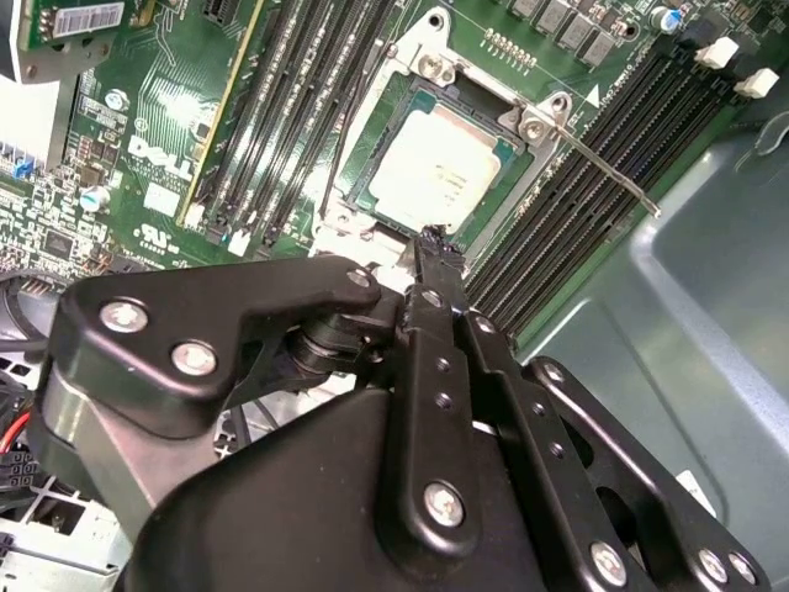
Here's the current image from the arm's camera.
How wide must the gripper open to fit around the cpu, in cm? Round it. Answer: 4 centimetres
